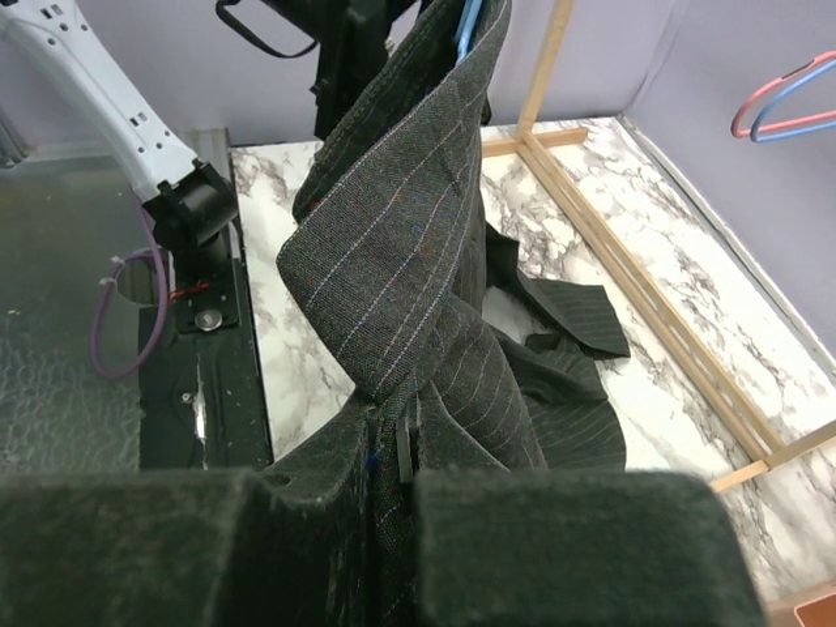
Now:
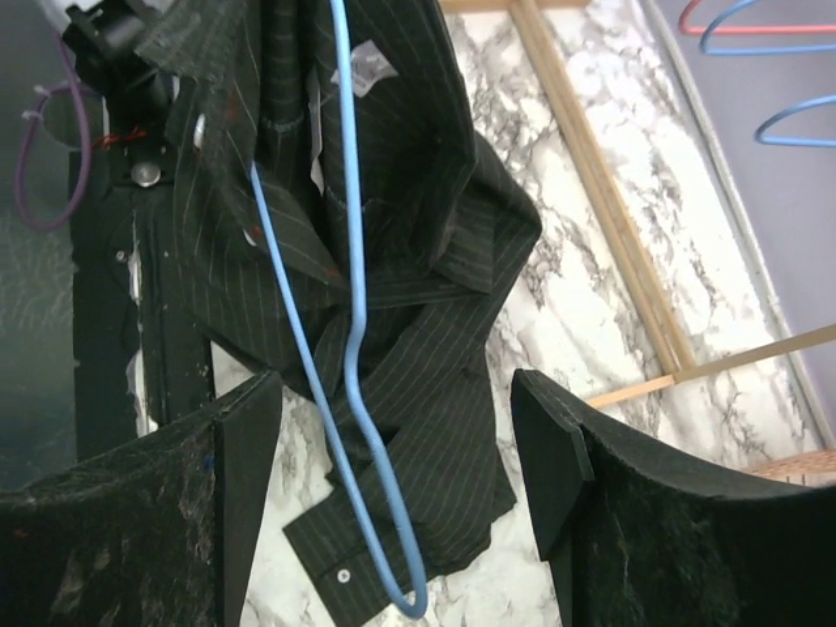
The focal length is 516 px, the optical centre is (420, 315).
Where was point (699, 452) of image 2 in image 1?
[817, 546]
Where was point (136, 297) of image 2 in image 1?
[201, 436]
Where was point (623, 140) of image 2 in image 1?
[646, 243]
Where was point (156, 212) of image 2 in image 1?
[218, 354]
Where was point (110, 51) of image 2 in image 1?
[189, 215]
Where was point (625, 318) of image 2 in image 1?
[693, 407]
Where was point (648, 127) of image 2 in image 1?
[665, 230]
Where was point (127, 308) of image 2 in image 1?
[193, 448]
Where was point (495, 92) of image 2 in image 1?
[519, 217]
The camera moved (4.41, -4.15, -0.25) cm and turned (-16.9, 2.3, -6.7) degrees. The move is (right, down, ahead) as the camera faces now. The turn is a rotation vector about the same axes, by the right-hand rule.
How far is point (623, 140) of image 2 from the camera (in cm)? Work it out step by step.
In image 1: (646, 243)
Lens distortion: small
With the camera's turn undone = (646, 243) rotated by (16.9, -2.3, 6.7) degrees = (655, 108)
Shift in x = 655 - 623 = 32 px
Pixels from centre = 655 - 420 = 235 px
Depth = (focal length × move right - pixels from centre × move ahead) / shift = (516 × 4.41 - 235 × (-0.25)) / 32 = (2275.56 - (-58.75)) / 32 = 2334.31 / 32 = 72.9 cm
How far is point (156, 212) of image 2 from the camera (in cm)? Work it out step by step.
In image 1: (218, 354)
Lens distortion: small
With the camera's turn undone = (218, 354) rotated by (16.9, -2.3, 6.7) degrees = (193, 173)
Shift in y = 173 - 212 = -39 px
Pixels from centre = 173 - 315 = -142 px
Depth = (focal length × move down - pixels from centre × move ahead) / shift = (516 × (-4.15) - (-142) × (-0.25)) / (-39) = (-2141.4 - 35.5) / (-39) = -2176.9 / (-39) = 55.8 cm
